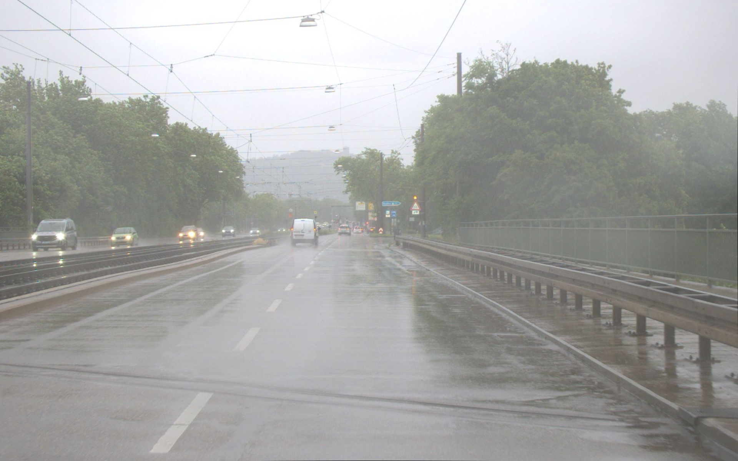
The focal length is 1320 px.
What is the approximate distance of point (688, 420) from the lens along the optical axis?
966 cm

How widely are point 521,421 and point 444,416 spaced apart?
0.58 meters

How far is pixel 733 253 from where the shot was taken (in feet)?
76.7

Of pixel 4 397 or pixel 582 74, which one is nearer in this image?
pixel 4 397

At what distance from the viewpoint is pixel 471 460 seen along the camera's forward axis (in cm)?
828

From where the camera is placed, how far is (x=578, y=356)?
14287mm

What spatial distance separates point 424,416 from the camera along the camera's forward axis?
10139 millimetres

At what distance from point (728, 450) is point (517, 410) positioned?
237 centimetres

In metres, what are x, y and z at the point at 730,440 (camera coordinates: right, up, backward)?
(2.35, -1.38, -8.51)

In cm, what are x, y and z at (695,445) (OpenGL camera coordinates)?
(222, -147, -890)

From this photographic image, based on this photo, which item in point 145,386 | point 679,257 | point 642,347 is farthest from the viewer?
point 679,257

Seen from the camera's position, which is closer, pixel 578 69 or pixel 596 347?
pixel 596 347

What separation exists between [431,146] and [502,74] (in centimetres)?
723

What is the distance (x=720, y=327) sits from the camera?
1097 centimetres

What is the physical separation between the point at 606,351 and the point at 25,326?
8079mm

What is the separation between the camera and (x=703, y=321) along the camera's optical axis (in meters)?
11.6

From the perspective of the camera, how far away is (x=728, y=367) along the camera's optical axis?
12.1 metres

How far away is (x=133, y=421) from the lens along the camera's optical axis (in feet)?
32.0

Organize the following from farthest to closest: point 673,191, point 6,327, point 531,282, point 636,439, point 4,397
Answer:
point 673,191 → point 531,282 → point 6,327 → point 4,397 → point 636,439

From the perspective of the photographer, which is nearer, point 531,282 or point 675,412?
point 675,412

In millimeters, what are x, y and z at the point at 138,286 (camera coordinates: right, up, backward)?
(-4797, -1272, -27744)

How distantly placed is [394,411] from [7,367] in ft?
15.3

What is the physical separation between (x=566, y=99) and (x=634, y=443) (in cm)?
6704
